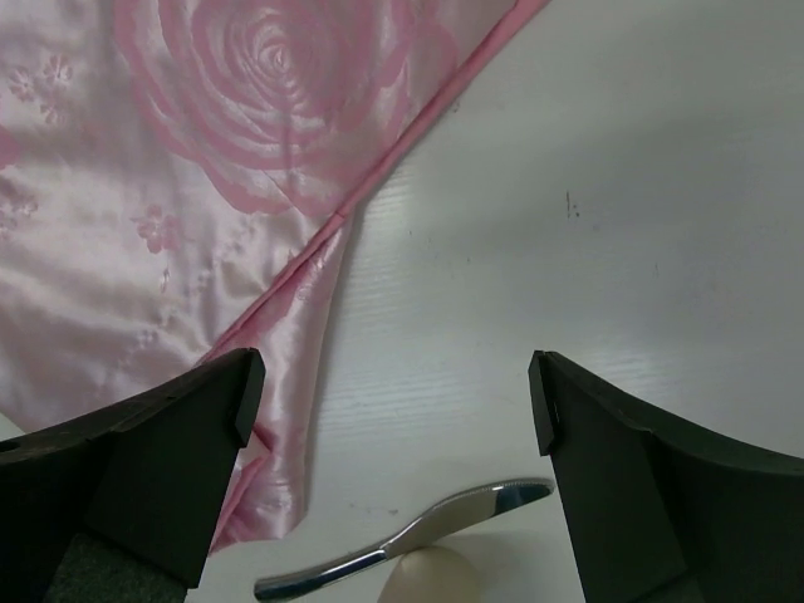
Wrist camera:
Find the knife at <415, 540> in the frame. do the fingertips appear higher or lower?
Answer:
higher
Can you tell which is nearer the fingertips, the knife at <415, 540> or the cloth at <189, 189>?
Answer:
the cloth
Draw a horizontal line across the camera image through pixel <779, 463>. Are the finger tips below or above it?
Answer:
above
